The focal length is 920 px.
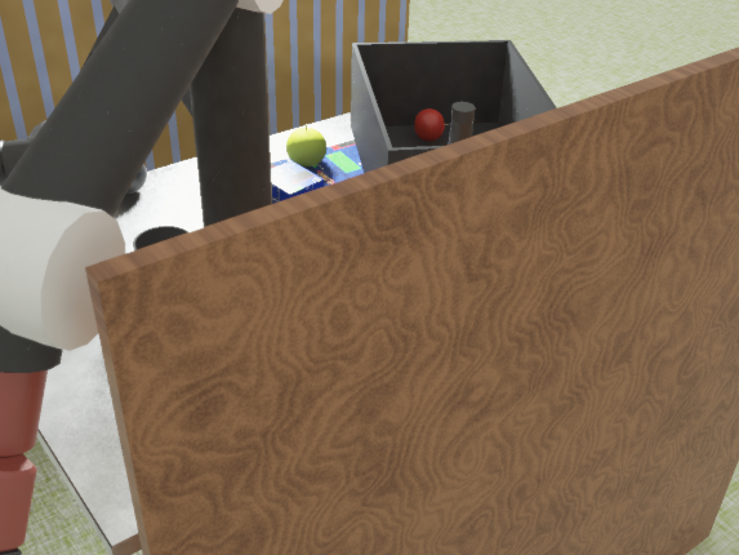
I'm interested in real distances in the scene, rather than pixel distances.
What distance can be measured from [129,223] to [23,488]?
0.85 meters

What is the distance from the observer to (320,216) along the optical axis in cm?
69.8

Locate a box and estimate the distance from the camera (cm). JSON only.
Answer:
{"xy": [293, 181], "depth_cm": 155.4}

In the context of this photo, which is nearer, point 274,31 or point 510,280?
point 510,280

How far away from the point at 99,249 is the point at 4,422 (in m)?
0.14

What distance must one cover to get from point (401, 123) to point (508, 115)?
0.679 ft

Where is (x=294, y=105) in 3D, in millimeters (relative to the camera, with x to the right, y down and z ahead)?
(-158, -366, 1964)

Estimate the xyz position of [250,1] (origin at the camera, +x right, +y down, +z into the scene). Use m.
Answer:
(-0.109, -0.254, 0.856)

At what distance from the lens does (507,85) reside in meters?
1.73

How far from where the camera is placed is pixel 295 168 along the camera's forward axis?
62.53 inches

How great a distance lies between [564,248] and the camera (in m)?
0.93

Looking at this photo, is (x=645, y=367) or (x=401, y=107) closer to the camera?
(x=645, y=367)

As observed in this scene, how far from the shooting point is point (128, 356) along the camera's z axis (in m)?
0.66

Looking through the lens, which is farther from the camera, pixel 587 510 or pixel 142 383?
pixel 587 510

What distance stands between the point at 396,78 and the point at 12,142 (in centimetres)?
71.7

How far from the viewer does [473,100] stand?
69.59 inches

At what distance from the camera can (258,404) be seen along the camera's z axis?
2.513ft

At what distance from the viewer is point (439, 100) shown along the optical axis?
1.76 metres
